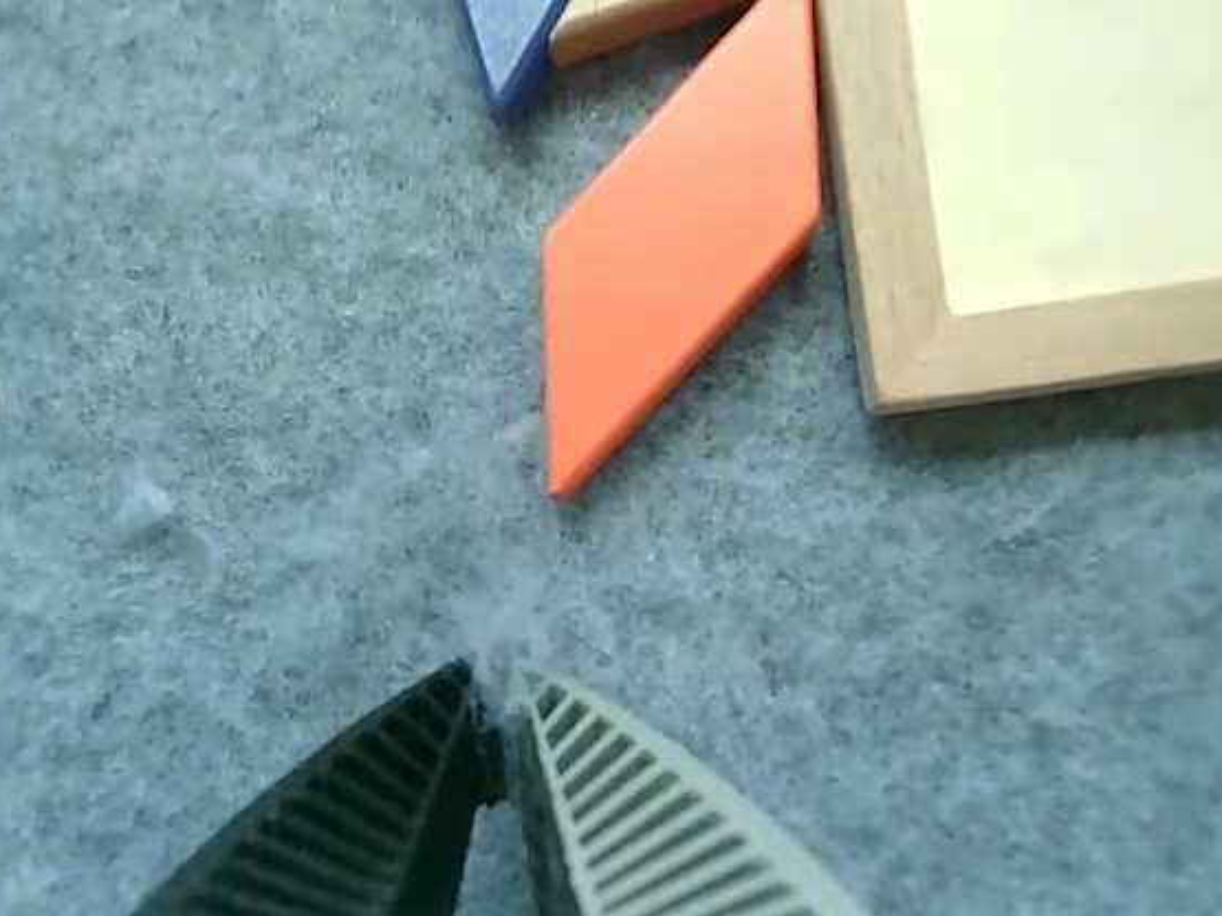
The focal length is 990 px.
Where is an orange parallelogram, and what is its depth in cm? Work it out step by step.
Location: (703, 210)
Endpoints: (601, 174), (747, 308)
Apparent size = √((747 - 601)² + (308 - 174)²) = 198 px
Physical size ≈ 2.6 cm
Distance = focal length · physical size / apparent size = 990 · 2.6 / 198 = 13.0 cm
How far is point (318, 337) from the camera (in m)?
0.14
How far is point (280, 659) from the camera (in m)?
0.14
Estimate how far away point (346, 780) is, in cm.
10.2
